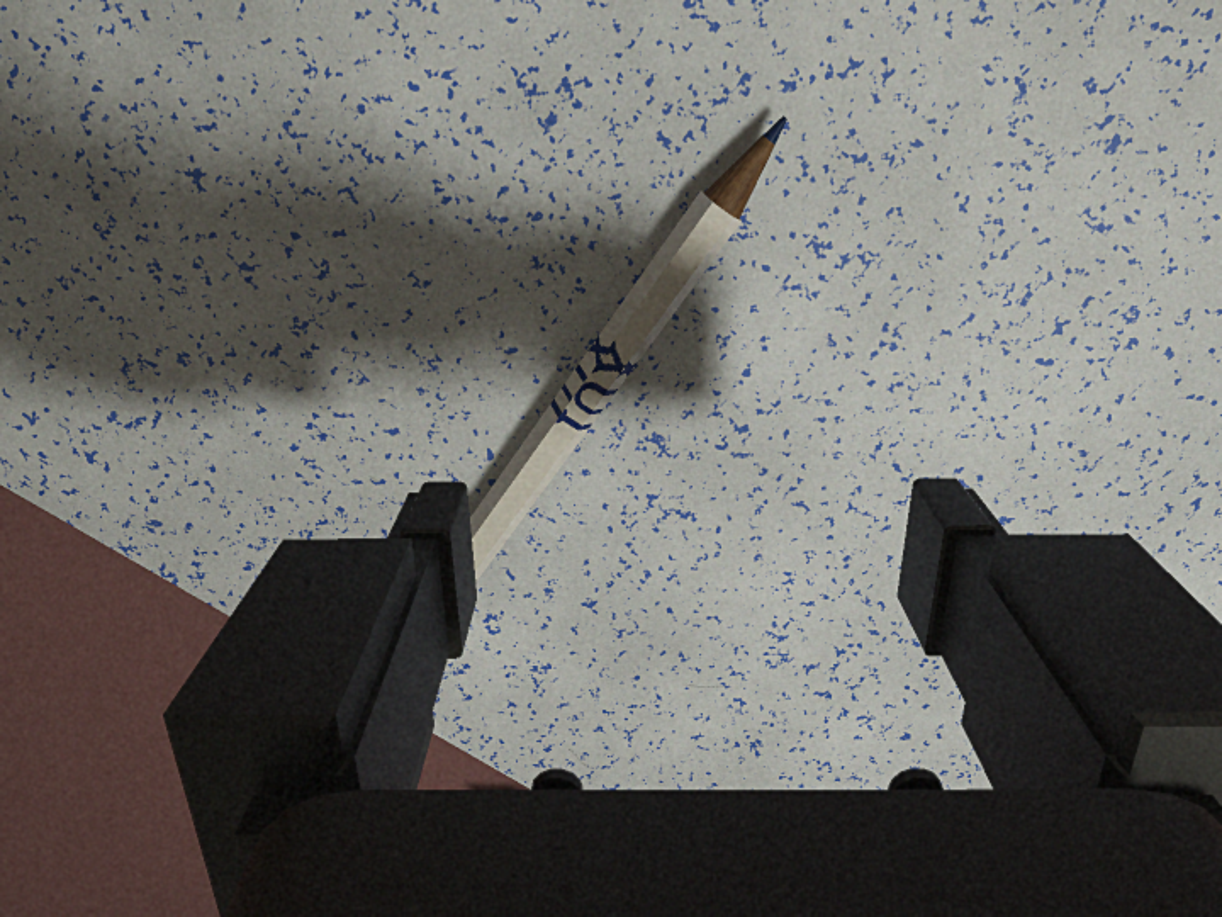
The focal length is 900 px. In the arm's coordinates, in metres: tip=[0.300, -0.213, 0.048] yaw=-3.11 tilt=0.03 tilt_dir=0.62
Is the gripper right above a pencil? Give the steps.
Pencil: at (618, 348)
Going straight down, the gripper lands at: (675, 392)
Error right in the image ≈ -0.014 m
Error up in the image ≈ 0.014 m
Image right, in the arm's axes = (cos(yaw), sin(yaw)) = (cos(-3.11), sin(-3.11)) = (-1.000, -0.032)
Image up, in the arm's axes = (-sin(yaw), cos(yaw)) = (0.032, -1.000)
Move = error right × image right + error up × image up = -0.014 × (-1.000, -0.032) + 0.014 × (0.032, -1.000) = (0.014, -0.014) m
Goal = tip + move = (0.300, -0.213) + (0.014, -0.014) = (0.314, -0.227) m
Distance to move = √(0.014² + (-0.014)²) = 0.01980 m
Lined up (within 0.02 m)? 0.01980 < 0.02, so yes
